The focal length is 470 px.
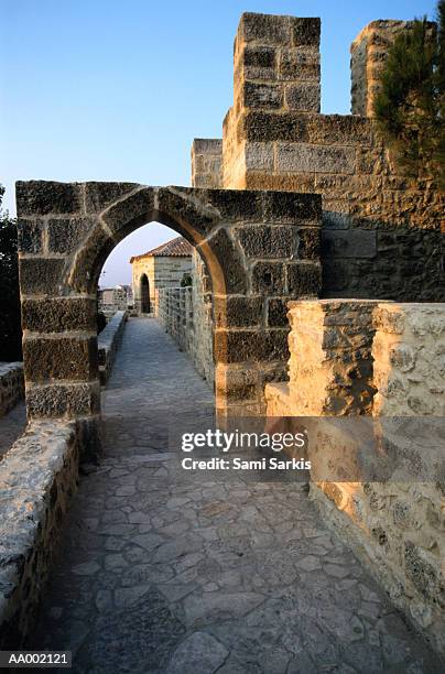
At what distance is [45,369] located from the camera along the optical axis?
3639 mm

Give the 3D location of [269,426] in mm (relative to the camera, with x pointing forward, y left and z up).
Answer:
(3910, -392, -752)

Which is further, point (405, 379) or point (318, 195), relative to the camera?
point (318, 195)

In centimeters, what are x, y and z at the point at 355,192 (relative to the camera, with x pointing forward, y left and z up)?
(484, -138, 150)

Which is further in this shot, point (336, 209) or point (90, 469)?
point (336, 209)

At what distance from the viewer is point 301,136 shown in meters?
4.62

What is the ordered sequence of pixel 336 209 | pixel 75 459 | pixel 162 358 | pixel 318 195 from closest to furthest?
1. pixel 75 459
2. pixel 318 195
3. pixel 336 209
4. pixel 162 358

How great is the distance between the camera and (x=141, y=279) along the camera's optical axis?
26.3m

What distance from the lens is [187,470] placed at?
141 inches

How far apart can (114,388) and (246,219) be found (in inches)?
150

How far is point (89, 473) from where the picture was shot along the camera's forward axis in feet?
11.6

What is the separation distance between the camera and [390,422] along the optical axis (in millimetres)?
2158

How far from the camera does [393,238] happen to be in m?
4.98

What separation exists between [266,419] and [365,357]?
1.40m

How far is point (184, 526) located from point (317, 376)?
3.96 ft

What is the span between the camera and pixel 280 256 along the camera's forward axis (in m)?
3.95

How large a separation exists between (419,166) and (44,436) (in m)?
4.22

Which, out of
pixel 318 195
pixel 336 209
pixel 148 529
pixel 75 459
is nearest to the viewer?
pixel 148 529

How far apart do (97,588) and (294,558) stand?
3.24ft

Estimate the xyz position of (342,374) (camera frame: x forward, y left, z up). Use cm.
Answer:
(280, -72, -23)

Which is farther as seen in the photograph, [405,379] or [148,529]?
[148,529]

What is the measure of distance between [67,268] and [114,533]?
198 cm

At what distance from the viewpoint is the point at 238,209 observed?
3.84 metres
